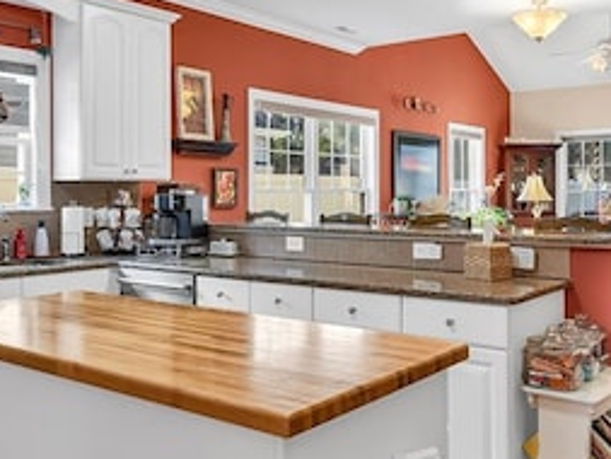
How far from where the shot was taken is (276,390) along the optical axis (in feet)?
4.37

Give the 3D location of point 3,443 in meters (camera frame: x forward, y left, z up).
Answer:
(1.78, 0.71, -0.50)

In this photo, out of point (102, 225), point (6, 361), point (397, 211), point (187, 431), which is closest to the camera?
point (187, 431)

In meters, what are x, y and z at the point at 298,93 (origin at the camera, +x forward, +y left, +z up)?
(6.26, 0.06, 1.18)

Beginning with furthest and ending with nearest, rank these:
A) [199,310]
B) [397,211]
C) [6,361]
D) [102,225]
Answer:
[397,211] > [102,225] > [199,310] > [6,361]

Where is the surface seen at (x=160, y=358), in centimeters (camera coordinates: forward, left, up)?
(157, 31, -27)

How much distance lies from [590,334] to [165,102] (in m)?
3.02

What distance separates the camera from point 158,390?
1370 millimetres

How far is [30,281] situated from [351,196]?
12.8 ft

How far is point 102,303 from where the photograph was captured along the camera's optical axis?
2.33 meters

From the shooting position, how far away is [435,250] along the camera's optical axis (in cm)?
360

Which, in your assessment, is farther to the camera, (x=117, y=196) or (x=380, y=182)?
(x=380, y=182)

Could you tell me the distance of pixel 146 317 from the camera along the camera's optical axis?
2065mm

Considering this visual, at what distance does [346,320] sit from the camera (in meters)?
3.14

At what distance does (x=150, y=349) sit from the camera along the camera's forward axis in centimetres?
167

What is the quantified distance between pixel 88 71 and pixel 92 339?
2.90 m

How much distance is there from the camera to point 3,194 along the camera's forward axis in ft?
14.3

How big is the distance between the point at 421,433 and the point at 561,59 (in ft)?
28.5

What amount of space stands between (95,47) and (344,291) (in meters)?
2.27

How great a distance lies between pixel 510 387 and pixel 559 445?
255mm

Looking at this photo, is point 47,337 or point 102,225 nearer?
point 47,337

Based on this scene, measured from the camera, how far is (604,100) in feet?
31.5

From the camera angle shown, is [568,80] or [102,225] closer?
[102,225]
